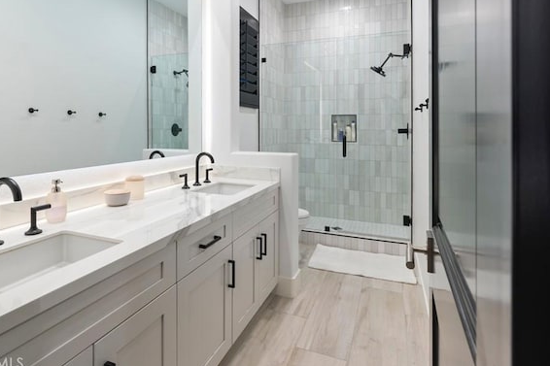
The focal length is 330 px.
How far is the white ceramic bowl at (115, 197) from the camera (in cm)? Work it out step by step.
Edges: (104, 198), (130, 198)
Actual size ~ 12.4 cm
Size in the image = 130 - 104 = 26 px
Depth = focal length * actual size / size in the image = 330 * 12.4 / 26 = 157.4 cm
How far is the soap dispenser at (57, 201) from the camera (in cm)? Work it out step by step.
Edges: (58, 178), (55, 223)
Actual size ~ 17.7 cm
Size in the image = sqrt((58 - 55)**2 + (223 - 178)**2) = 45 px
Depth = focal length * actual size / size in the image = 330 * 17.7 / 45 = 129.8 cm
